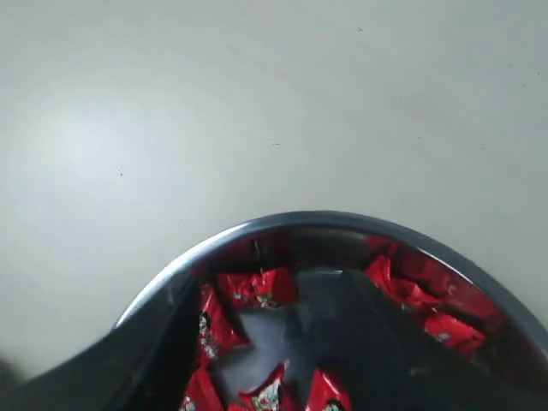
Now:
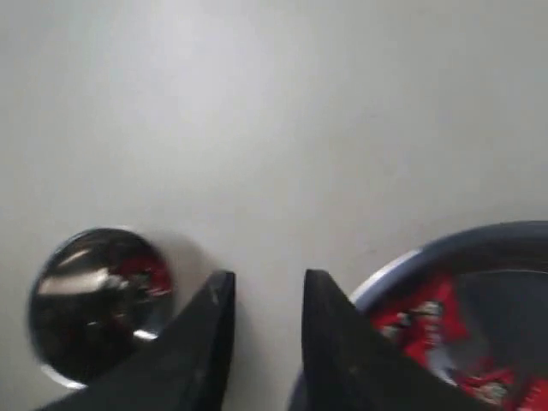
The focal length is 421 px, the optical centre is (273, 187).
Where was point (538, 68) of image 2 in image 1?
[231, 101]
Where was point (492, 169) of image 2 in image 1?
[214, 193]
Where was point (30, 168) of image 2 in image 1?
out of view
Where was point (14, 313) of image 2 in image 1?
out of view
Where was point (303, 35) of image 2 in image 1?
[42, 131]
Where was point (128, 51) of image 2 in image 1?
out of view
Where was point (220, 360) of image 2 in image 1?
on the gripper
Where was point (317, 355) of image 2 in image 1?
on the gripper
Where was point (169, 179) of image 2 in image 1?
out of view
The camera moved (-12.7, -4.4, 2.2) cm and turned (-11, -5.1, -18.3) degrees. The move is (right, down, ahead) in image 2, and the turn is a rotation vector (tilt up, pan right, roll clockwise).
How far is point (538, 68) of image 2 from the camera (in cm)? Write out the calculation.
In image 1: (231, 101)
Lens distortion: small
With the camera's turn undone = (231, 101) rotated by (11, 5.1, 18.3) degrees = (311, 10)
Disparity in x = 311 - 538 = -227 px
Pixels from centre = 311 - 273 = 38 px
Depth = (focal length * move right - pixels from centre * move ahead) / disparity = (421 * (-12.7) - 38 * 2.2) / (-227) = (-5346.7 - 83.6) / (-227) = -5430.3 / (-227) = 23.9 cm
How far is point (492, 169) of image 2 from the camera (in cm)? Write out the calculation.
In image 1: (214, 193)
Lens distortion: small
With the camera's turn undone = (214, 193) rotated by (11, 5.1, 18.3) degrees = (265, 100)
Disparity in x = 265 - 492 = -227 px
Pixels from centre = 265 - 273 = -8 px
Depth = (focal length * move right - pixels from centre * move ahead) / disparity = (421 * (-12.7) - (-8) * 2.2) / (-227) = (-5346.7 - (-17.6)) / (-227) = -5329.1 / (-227) = 23.5 cm
